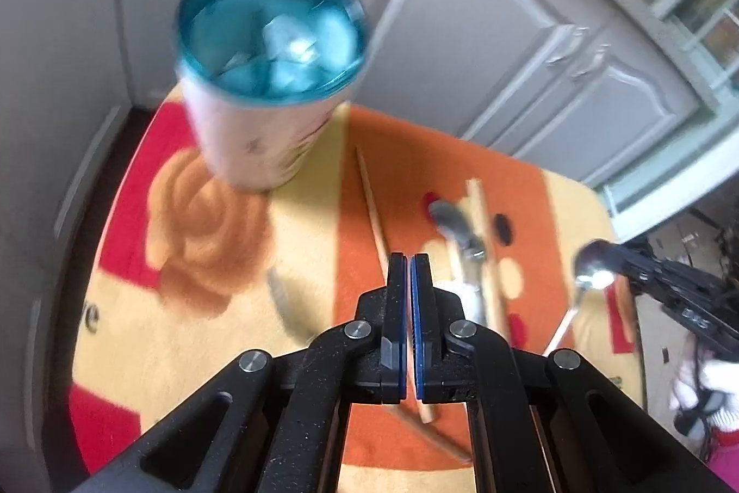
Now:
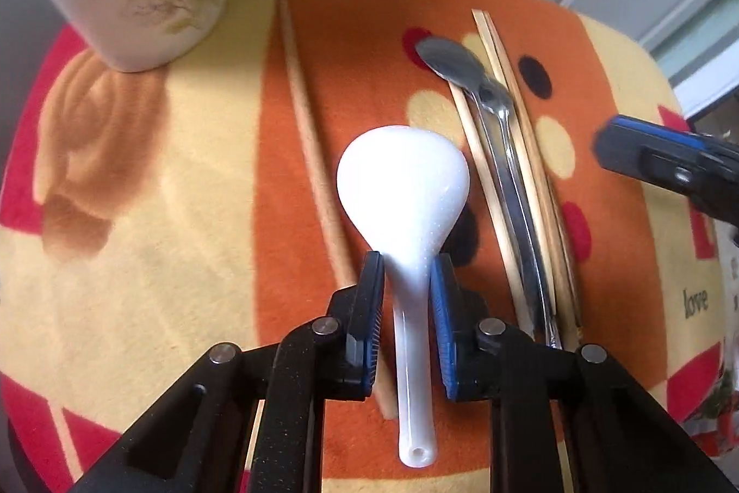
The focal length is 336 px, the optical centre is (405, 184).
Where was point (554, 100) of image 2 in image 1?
[514, 246]
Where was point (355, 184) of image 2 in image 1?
hidden
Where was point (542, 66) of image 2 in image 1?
[510, 221]
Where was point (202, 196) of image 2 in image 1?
[300, 292]
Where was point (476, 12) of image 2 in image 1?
[471, 180]
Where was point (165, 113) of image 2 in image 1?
[270, 229]
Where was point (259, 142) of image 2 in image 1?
[336, 263]
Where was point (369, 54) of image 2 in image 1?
[402, 211]
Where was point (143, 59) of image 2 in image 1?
[253, 185]
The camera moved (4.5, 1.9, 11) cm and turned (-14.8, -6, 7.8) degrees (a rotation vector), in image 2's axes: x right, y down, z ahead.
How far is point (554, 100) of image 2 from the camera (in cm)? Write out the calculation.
Same point in image 1: (514, 246)
Lens distortion: too large to triangulate
Depth ~ 20.6 cm
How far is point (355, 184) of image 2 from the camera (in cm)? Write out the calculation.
Same point in image 1: hidden, so can't triangulate
Depth ~ 13.4 cm
